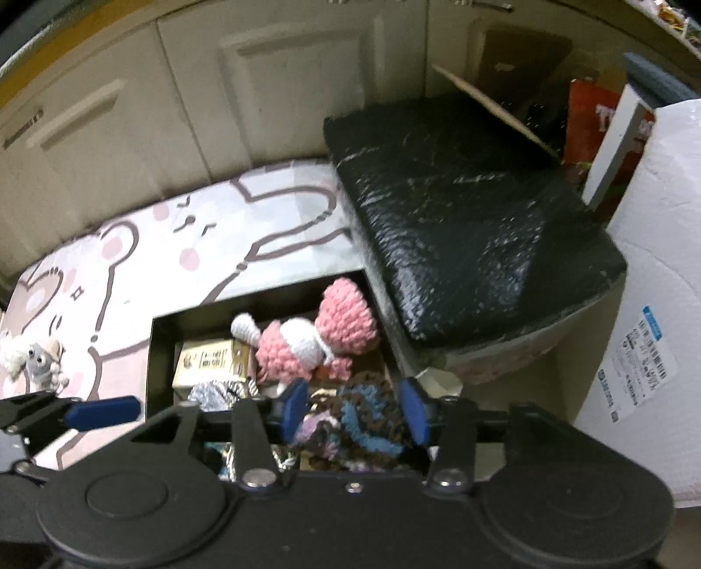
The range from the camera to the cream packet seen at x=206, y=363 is 26.1 cm.
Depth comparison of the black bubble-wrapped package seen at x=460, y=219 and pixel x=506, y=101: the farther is pixel x=506, y=101.
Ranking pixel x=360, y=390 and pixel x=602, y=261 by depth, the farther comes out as pixel x=602, y=261.
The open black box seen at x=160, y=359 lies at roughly 24.2 cm from the camera.
